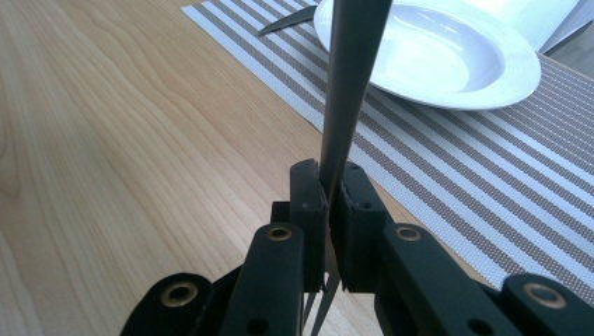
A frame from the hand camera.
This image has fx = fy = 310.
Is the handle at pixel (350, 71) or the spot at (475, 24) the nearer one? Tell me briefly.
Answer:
The handle at pixel (350, 71) is closer to the camera.
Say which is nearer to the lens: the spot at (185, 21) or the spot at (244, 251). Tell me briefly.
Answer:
The spot at (244, 251) is the nearer one.
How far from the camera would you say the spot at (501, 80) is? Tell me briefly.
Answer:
0.266 m or so.
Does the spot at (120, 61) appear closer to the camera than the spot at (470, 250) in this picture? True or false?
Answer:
false
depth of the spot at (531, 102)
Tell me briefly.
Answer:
0.299 m from the camera.
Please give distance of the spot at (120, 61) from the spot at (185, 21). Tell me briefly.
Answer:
About 0.089 m.
